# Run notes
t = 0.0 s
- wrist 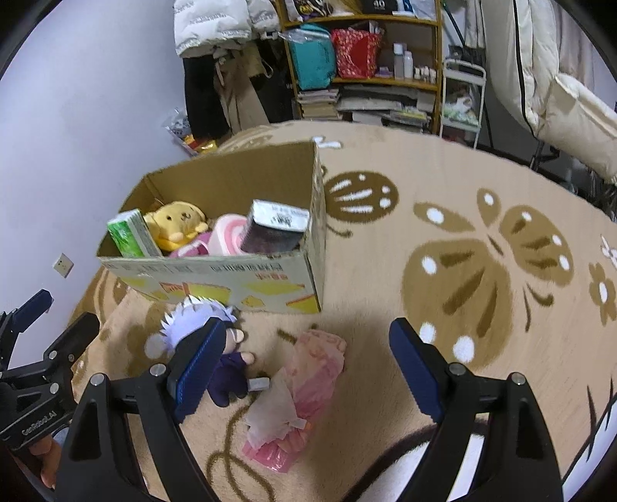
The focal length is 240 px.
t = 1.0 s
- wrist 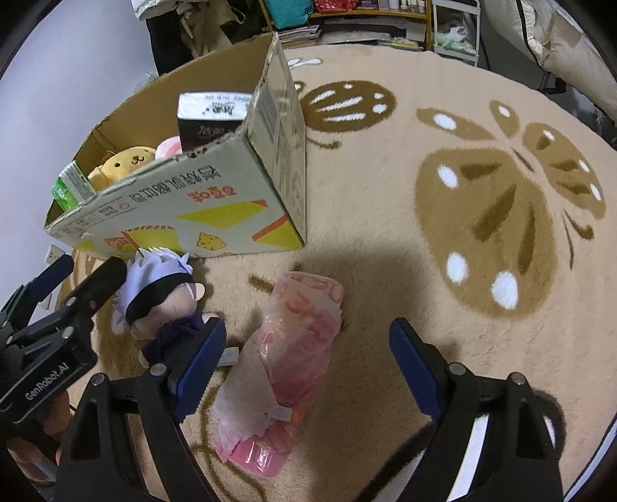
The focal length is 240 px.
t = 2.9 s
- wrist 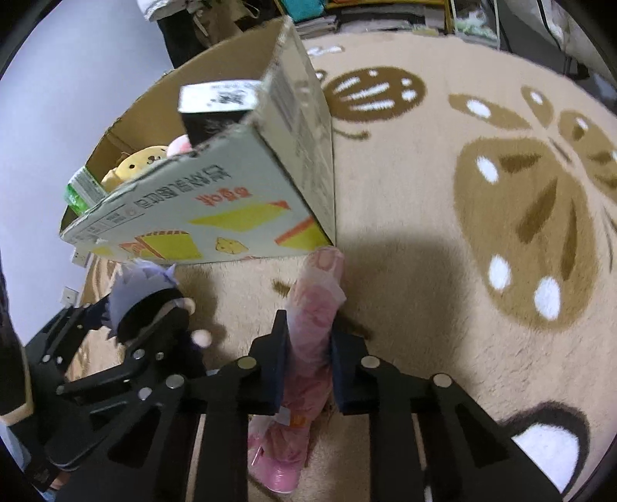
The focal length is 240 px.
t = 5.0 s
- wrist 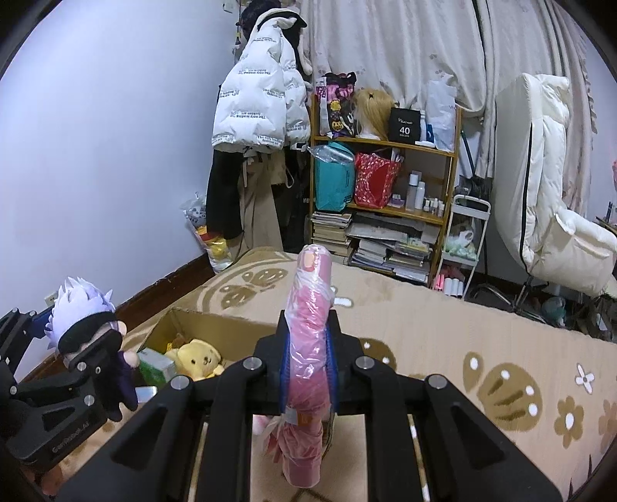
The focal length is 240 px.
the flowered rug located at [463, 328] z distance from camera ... 16.3 inches
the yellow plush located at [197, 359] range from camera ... 11.0 inches
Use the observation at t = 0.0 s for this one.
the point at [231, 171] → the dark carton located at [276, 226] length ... 5.5 inches
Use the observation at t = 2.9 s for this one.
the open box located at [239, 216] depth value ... 4.4 inches
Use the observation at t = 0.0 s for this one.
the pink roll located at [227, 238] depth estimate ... 8.6 inches
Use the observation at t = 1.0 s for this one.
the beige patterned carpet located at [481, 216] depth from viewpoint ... 5.9 inches
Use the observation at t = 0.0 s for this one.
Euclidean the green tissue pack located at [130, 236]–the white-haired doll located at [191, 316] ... 4.1 inches
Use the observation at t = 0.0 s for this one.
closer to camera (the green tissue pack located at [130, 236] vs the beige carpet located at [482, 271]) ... the green tissue pack
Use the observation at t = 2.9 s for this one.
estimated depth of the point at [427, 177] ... 5.9 inches
